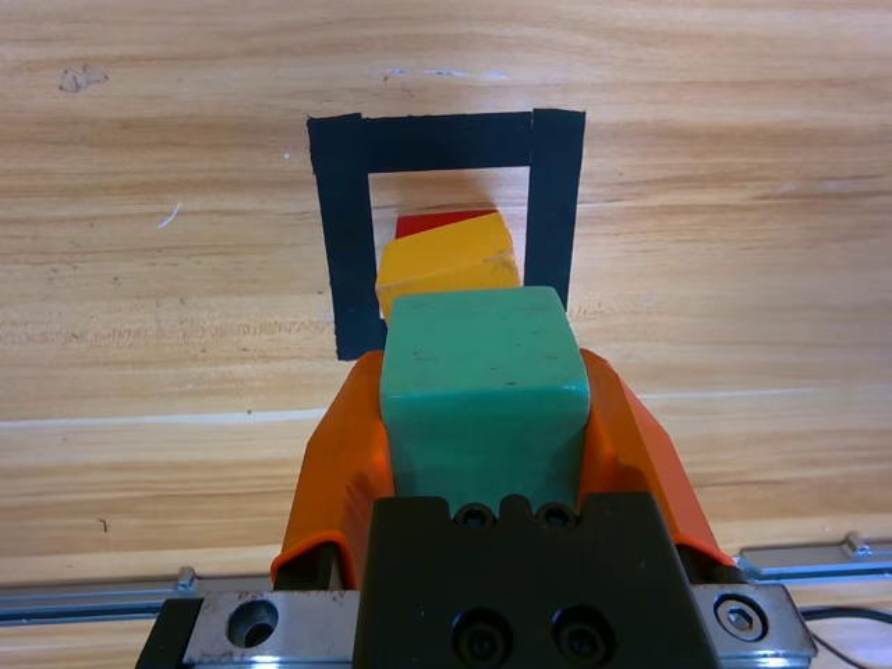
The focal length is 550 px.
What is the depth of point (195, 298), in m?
0.232
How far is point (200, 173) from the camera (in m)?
0.207
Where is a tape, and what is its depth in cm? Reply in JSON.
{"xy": [446, 138], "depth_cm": 20.5}
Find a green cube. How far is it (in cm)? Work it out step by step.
Pixel: (481, 383)
Opposite edges: (382, 405), (590, 395)
Size in pixels = sqrt((590 - 382)^2 + (405 - 395)^2) = 208 px
True size: about 3.9 cm
Distance = focal length * true size / size in pixels = 550 * 3.9 / 208 = 10.3 cm
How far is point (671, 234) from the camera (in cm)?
22.7
